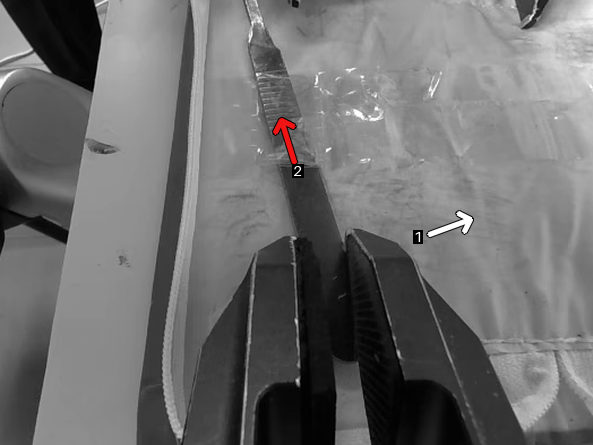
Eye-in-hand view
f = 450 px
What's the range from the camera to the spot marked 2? 0.125 metres
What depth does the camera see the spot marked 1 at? 0.113 metres
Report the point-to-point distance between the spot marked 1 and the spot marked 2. 0.057 metres
